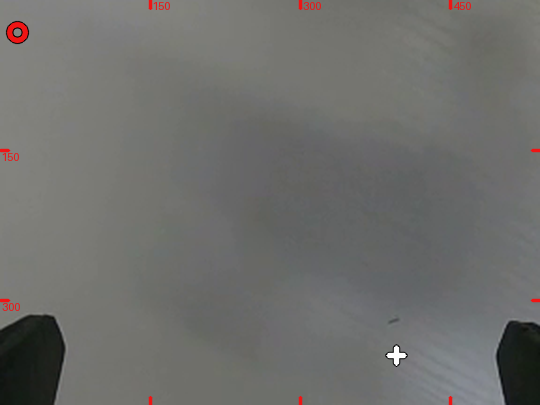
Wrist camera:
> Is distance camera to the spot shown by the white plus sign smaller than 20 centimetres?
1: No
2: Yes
1
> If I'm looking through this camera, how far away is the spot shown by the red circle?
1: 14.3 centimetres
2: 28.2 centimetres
2
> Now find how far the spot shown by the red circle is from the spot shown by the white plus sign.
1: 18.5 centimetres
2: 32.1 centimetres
1
